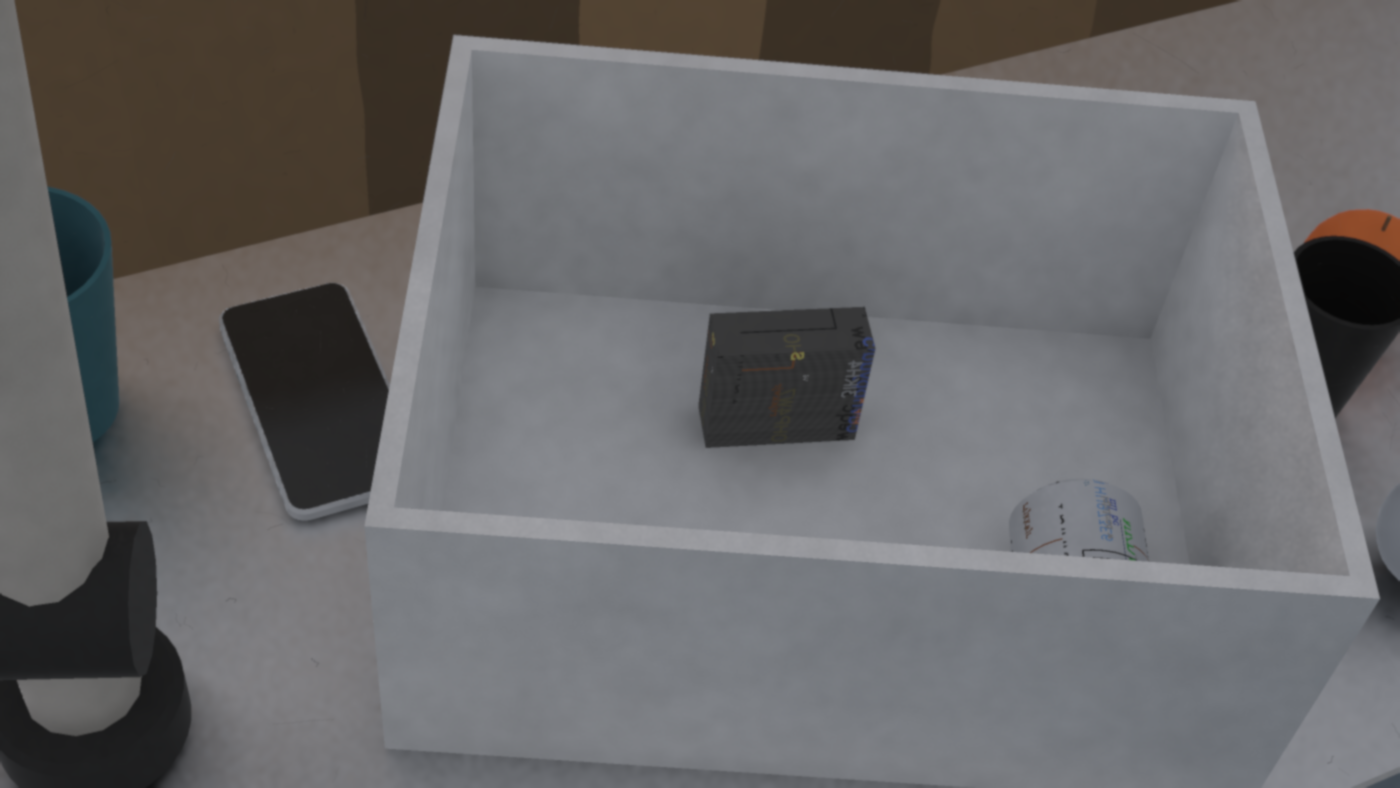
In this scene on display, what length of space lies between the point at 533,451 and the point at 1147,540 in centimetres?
31.9

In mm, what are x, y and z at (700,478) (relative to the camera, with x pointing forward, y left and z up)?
(965, 0, -44)

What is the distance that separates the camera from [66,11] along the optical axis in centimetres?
125.3

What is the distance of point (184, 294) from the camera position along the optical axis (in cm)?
102.3

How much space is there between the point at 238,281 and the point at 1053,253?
1.461 ft

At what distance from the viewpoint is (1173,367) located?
1.008 metres

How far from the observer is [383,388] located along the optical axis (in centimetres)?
98.0

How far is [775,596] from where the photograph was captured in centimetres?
75.2

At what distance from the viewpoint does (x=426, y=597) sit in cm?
76.0

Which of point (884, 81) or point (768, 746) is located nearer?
point (768, 746)

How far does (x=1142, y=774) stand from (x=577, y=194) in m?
0.407

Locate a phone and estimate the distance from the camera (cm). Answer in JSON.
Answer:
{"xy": [311, 394], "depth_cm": 97.4}

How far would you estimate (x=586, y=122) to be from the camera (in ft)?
3.106

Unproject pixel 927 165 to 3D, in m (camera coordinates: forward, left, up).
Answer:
(0.962, -0.117, 0.117)

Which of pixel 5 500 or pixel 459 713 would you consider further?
pixel 459 713

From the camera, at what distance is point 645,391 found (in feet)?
3.282

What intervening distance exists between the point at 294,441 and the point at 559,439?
0.442 feet

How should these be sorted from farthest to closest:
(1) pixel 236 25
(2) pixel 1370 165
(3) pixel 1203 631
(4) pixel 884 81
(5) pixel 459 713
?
(1) pixel 236 25
(2) pixel 1370 165
(4) pixel 884 81
(5) pixel 459 713
(3) pixel 1203 631
